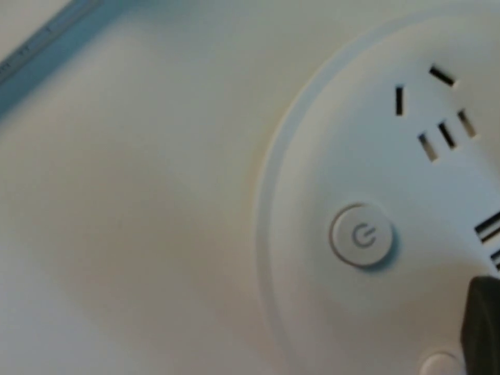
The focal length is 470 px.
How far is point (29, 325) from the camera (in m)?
0.129
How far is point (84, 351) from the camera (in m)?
0.131
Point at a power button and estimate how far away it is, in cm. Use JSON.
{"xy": [360, 232], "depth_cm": 11.3}
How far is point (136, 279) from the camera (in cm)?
13.4
